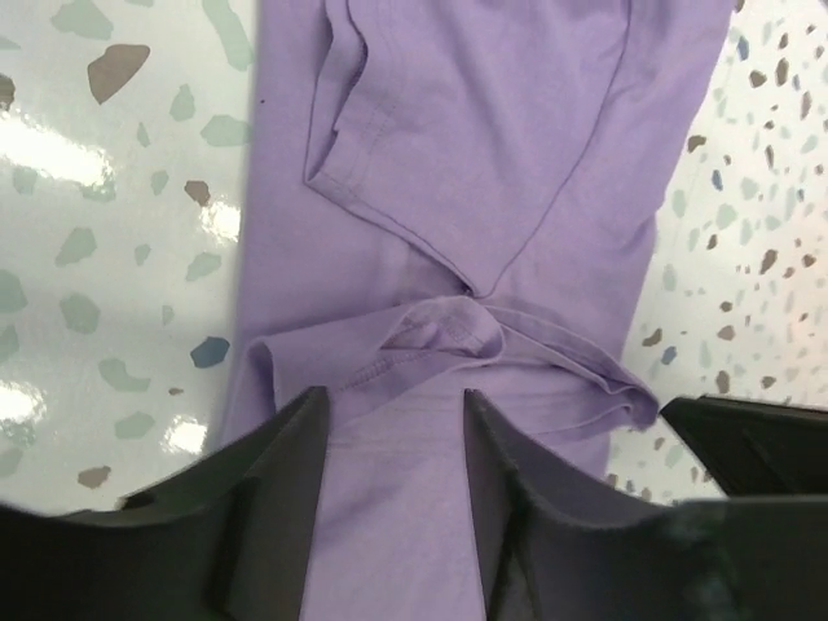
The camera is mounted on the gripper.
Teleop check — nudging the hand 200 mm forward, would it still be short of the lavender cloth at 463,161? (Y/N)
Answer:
N.
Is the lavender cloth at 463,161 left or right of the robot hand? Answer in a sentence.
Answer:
Measured against the claw, the lavender cloth at 463,161 lies right.
